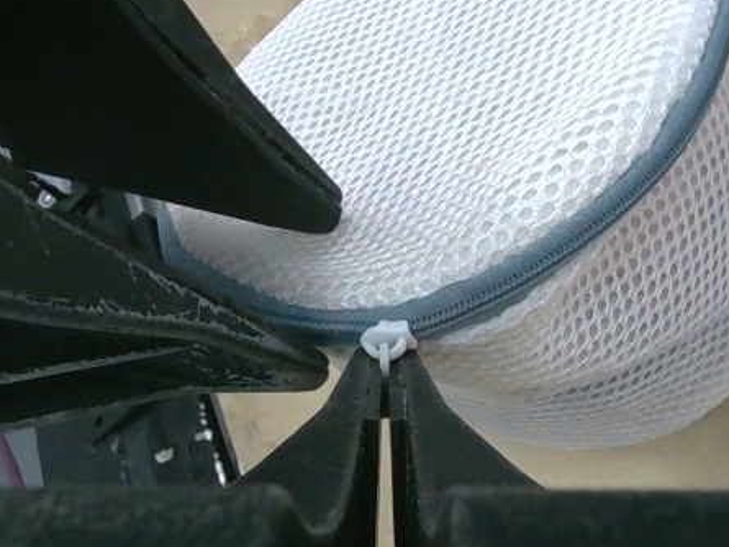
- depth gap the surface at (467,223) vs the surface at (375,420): 4.2 cm
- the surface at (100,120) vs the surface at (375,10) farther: The surface at (375,10)
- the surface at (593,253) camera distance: 14.3 cm
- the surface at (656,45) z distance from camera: 14.2 cm
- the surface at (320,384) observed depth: 15.1 cm
